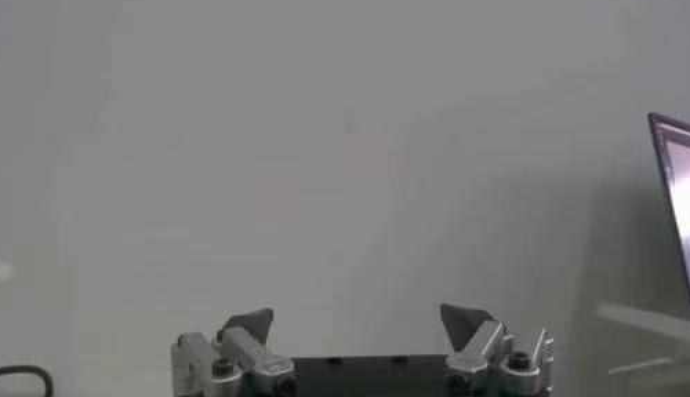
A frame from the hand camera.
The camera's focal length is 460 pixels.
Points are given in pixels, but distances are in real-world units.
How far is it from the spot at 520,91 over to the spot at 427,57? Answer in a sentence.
The Euclidean distance from the spot at 520,91 to the spot at 427,57 measures 13.7 centimetres.
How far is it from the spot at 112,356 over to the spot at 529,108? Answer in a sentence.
The Euclidean distance from the spot at 112,356 to the spot at 529,108 measures 59.1 centimetres.
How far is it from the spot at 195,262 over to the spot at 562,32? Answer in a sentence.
The Euclidean distance from the spot at 195,262 to the spot at 562,32 measures 56.5 centimetres.
